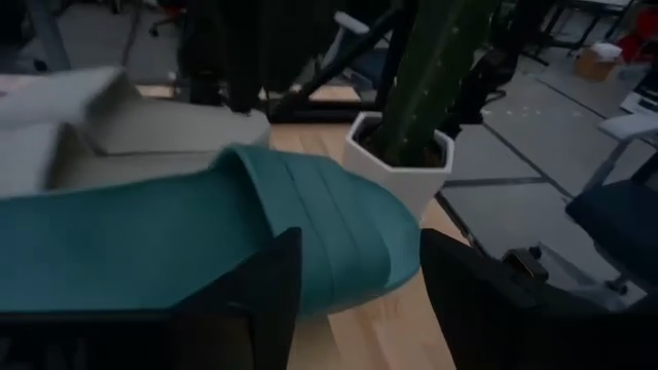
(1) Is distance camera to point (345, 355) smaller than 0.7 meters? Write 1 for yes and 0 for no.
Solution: 1
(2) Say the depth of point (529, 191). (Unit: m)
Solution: Roughly 2.22 meters
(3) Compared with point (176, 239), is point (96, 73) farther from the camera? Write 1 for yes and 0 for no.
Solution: 1
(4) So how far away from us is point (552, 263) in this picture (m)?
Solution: Roughly 1.67 meters
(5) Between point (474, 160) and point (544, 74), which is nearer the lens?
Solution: Point (474, 160)
